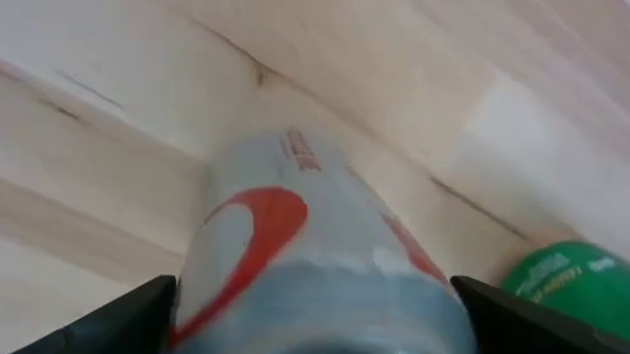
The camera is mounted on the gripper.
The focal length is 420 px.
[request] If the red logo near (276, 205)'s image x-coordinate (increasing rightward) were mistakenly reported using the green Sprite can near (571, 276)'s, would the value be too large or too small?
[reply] too large
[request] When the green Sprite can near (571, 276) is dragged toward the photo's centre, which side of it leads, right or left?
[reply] left
